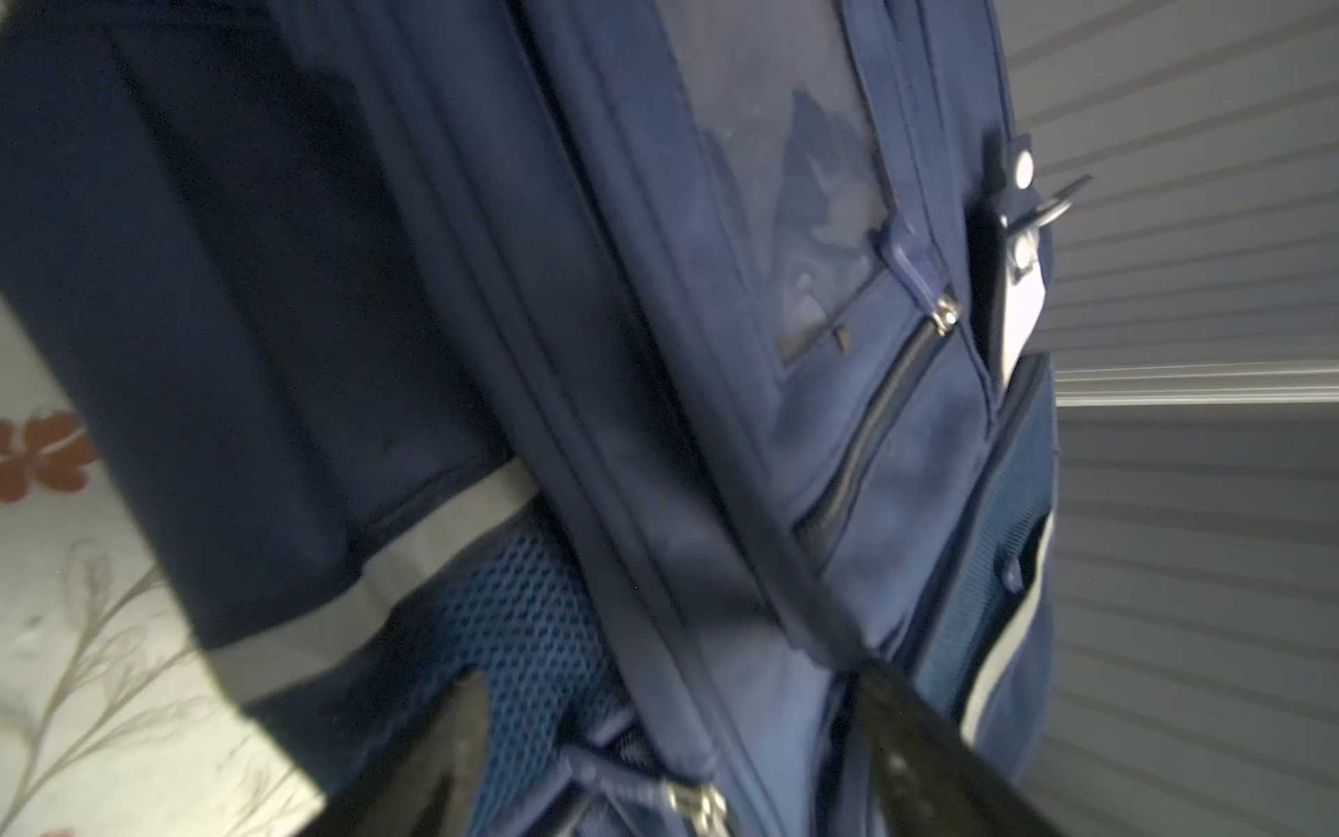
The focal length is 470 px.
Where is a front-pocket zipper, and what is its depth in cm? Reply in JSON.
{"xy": [923, 350], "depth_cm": 13.5}
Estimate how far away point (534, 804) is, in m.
0.109
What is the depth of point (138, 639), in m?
0.104
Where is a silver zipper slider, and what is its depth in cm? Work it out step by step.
Pixel: (699, 803)
Edges: (673, 809), (727, 809)
Apparent size = 727 - 673 = 54 px
Physical size ~ 1.3 cm
Depth = focal length * physical size / apparent size = 470 * 1.3 / 54 = 11.3 cm
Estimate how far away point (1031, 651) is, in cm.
22.8
